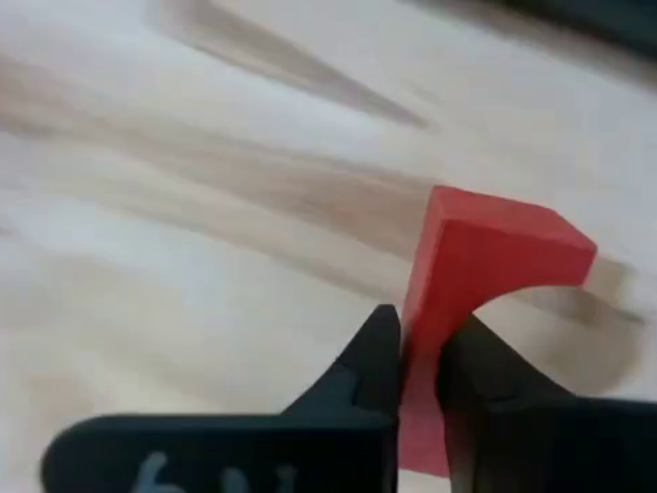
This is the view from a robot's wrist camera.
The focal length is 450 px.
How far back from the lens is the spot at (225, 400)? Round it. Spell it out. seven inches
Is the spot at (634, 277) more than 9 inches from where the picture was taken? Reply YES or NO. NO
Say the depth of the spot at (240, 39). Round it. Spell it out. seven inches
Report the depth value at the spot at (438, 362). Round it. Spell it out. three inches
